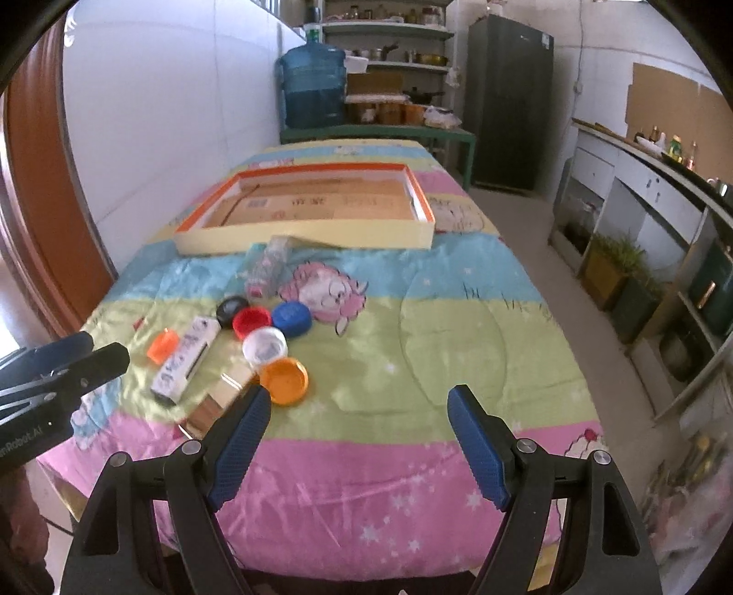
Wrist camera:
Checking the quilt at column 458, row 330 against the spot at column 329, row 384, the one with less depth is the spot at column 329, row 384.
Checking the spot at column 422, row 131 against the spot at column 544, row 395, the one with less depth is the spot at column 544, row 395.
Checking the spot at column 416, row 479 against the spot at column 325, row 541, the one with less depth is the spot at column 325, row 541.
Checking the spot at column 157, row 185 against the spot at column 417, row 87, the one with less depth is the spot at column 157, row 185.
